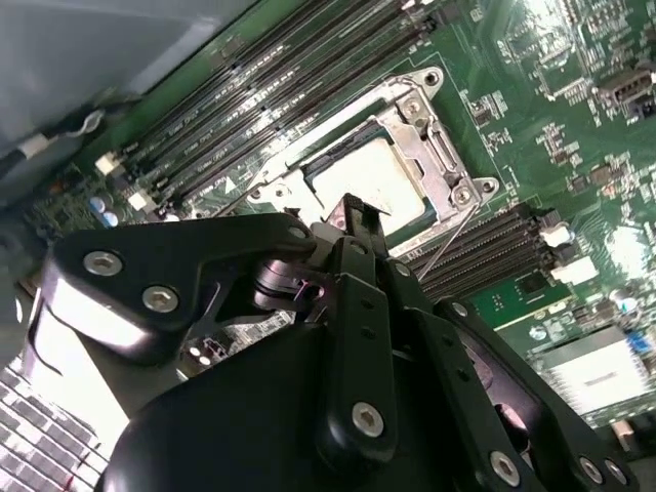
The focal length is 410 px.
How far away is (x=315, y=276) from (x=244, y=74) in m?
0.104

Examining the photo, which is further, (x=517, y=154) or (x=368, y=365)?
(x=517, y=154)

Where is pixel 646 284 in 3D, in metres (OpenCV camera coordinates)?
(0.163, 0.021, 0.205)

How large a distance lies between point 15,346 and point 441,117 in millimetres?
215

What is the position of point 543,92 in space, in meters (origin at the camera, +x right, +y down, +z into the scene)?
(0.091, -0.063, 0.168)

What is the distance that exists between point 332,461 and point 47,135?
0.516 ft

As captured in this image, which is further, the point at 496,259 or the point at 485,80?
the point at 496,259

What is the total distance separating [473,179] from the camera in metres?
0.186

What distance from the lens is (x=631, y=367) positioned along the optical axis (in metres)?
0.218

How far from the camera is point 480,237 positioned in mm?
195

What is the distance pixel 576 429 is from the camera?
90 millimetres

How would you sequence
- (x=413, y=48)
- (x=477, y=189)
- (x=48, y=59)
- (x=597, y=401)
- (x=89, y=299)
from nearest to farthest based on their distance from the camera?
(x=89, y=299) → (x=48, y=59) → (x=413, y=48) → (x=477, y=189) → (x=597, y=401)

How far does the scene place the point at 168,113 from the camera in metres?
0.180

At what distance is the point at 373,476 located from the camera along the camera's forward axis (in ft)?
0.206

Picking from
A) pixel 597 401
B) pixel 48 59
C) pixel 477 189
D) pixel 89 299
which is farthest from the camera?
pixel 597 401

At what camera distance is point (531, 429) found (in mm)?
94

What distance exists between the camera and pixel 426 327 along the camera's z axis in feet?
0.325

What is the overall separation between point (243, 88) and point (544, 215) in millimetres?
140

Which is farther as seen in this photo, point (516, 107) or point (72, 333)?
point (516, 107)

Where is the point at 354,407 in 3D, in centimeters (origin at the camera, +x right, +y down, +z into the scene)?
(0.5, 2.7, 6.6)

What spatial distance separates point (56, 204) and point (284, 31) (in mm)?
145

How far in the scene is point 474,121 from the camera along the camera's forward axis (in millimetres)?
175
